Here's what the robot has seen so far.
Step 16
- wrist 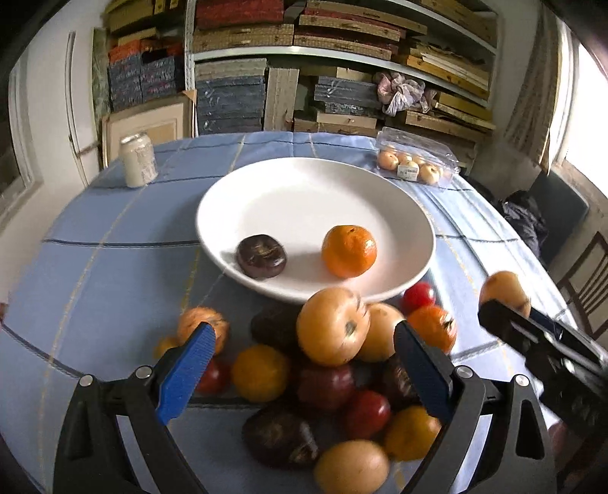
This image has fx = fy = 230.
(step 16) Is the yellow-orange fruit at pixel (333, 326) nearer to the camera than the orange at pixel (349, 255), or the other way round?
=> The yellow-orange fruit
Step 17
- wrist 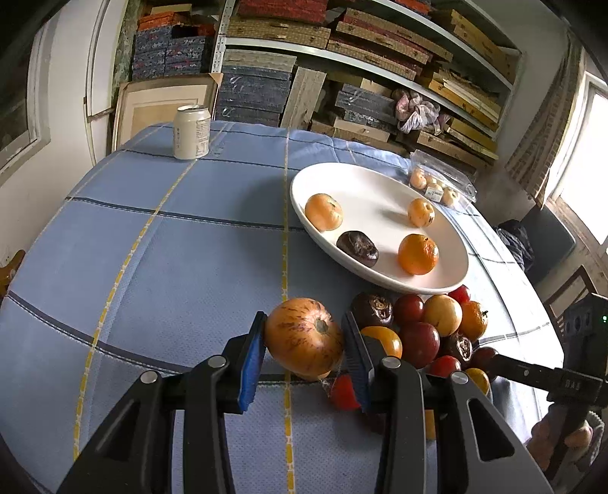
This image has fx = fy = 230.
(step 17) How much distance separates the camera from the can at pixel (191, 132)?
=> 29.8 cm
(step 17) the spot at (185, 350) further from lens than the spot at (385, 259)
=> No
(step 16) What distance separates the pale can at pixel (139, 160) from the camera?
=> 29.2 cm
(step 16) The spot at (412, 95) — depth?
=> 97.6 cm
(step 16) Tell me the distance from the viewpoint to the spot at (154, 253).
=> 22.2 cm
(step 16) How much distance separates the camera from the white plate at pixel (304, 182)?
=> 32.5 cm
